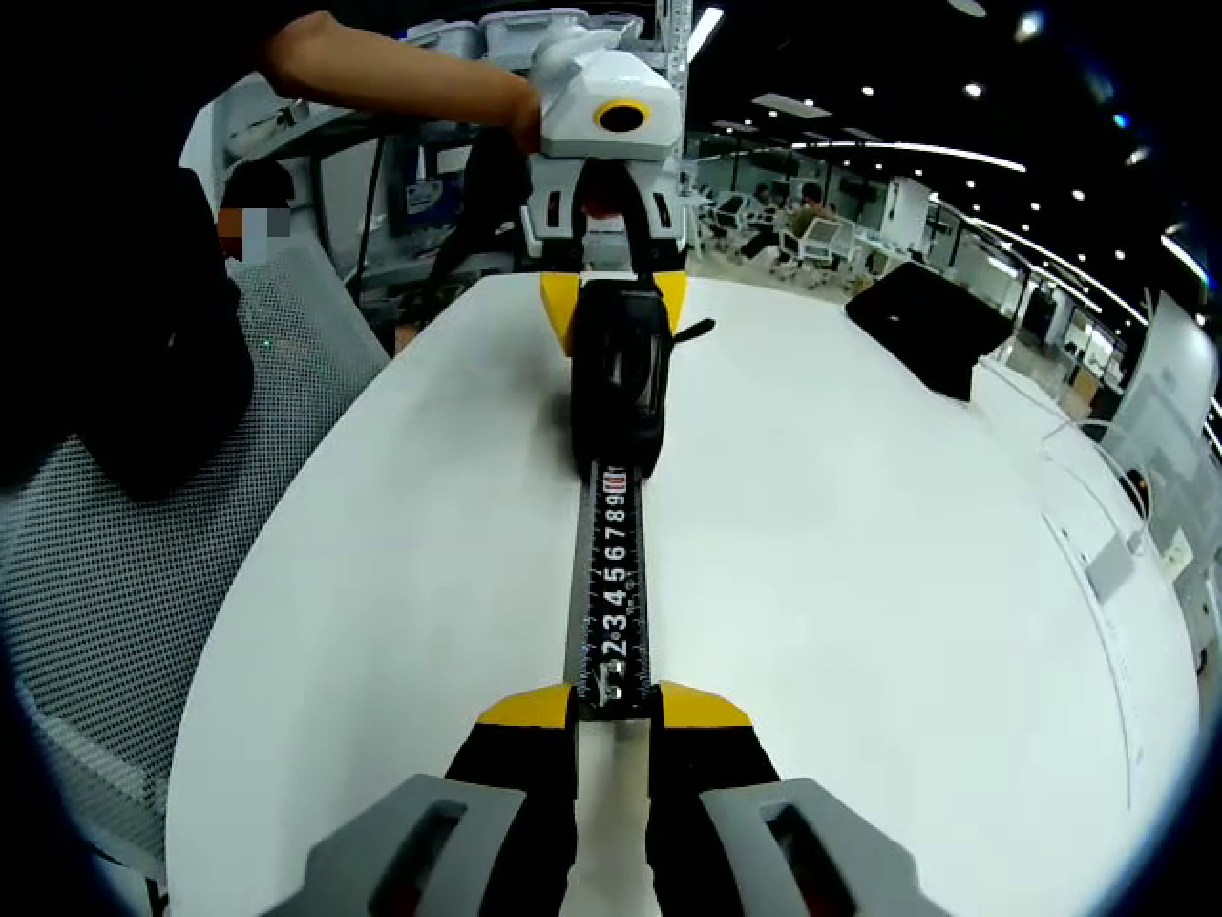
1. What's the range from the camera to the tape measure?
0.121 meters
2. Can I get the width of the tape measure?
0.021 meters
